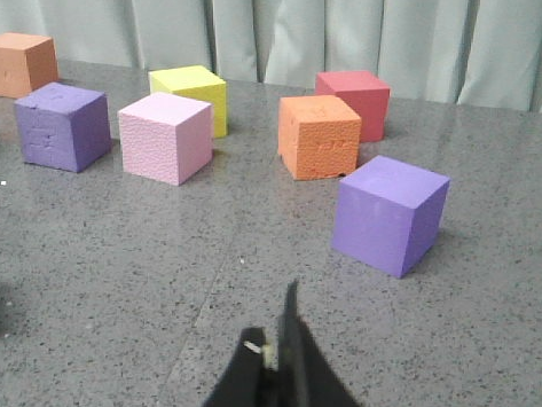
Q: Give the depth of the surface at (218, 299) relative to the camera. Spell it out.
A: Thirty-eight centimetres.
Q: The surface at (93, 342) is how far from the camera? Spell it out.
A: Thirty-four centimetres.
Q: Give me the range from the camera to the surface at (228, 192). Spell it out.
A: Fifty-one centimetres.
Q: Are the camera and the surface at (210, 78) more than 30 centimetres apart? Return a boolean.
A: True
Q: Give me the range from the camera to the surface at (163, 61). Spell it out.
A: Seventy-nine centimetres.
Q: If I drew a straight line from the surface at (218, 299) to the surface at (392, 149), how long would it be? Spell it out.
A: Thirty centimetres.
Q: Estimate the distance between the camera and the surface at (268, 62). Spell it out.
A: Seventy-seven centimetres.
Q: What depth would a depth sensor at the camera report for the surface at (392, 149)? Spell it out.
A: Sixty centimetres.
